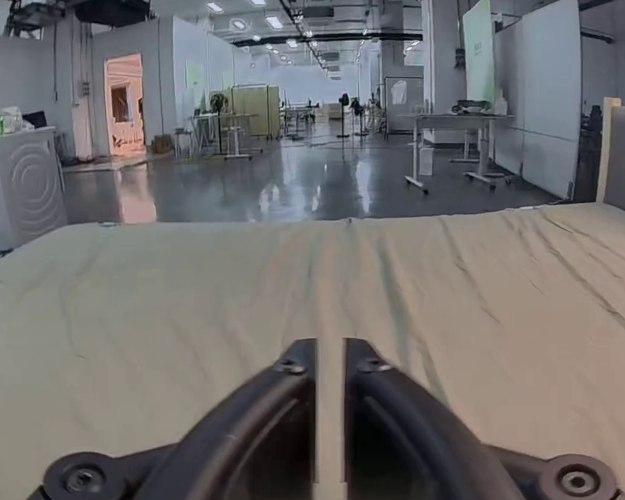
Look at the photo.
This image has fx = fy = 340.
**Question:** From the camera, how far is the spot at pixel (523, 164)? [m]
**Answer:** 3.08 metres.

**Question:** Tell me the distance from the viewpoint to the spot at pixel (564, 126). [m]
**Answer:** 2.21 metres.

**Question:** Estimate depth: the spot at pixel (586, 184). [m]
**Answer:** 2.19 metres.

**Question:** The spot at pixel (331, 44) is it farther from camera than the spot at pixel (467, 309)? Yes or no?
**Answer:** Yes.

